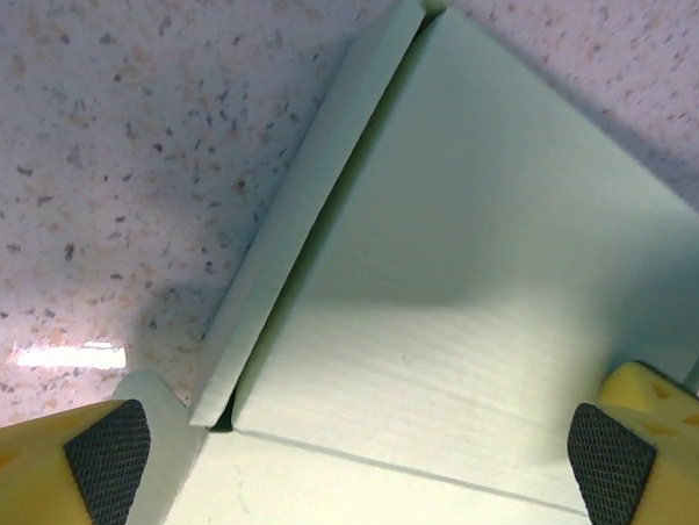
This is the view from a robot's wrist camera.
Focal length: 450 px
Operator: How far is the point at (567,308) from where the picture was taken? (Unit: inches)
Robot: 4.8
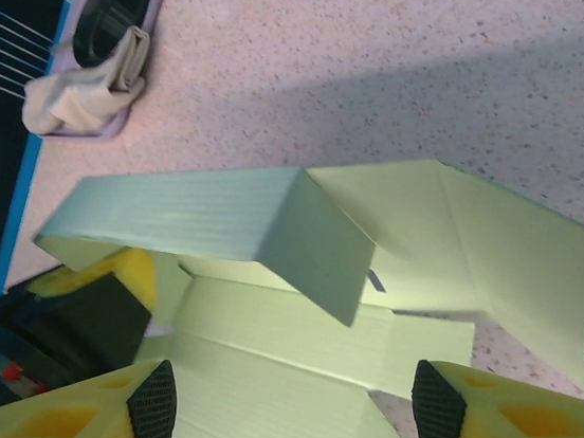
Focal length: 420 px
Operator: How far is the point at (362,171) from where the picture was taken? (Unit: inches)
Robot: 4.9
